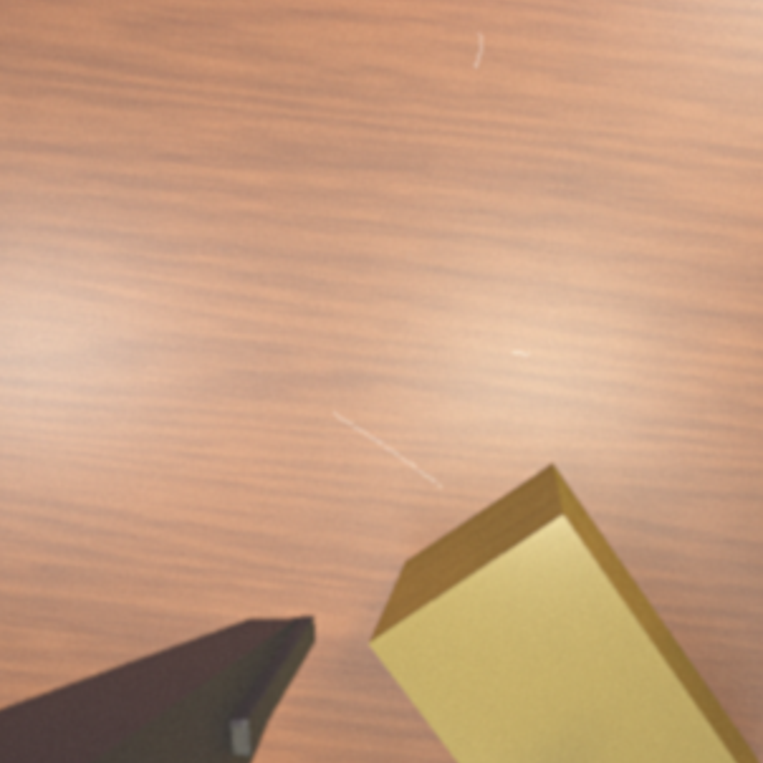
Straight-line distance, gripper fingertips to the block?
74 mm
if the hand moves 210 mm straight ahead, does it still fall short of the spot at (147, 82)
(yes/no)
no
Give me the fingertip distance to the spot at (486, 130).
148 mm
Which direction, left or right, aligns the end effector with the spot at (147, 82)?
left
